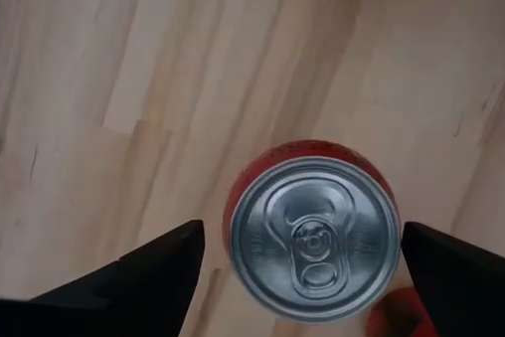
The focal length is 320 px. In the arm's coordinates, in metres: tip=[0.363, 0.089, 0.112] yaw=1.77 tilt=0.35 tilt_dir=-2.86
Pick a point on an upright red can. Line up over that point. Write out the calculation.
Upright red can: pixel (312, 242)
Spot straight below the gripper: (307, 238)
Gap right in the image ≈ 0.001 m
Gap up in the image ≈ 0.000 m
Image right, in the arm's axes = (cos(yaw), sin(yaw)) = (cos(1.77), sin(1.77)) = (-0.198, 0.980)
Image up, in the arm's axes = (-sin(yaw), cos(yaw)) = (-0.980, -0.198)
Move = gap right × image right + gap up × image up = 0.001 × (-0.198, 0.980) + 0.000 × (-0.980, -0.198) = (0.000, 0.001) m
Target = tip + move = (0.363, 0.089) + (0.000, 0.001) = (0.363, 0.090) m
Distance to move = √(0.000² + 0.001²) = 0.001 m
Lined up before the move (within 0.02 m)? 0.001 < 0.02, so yes
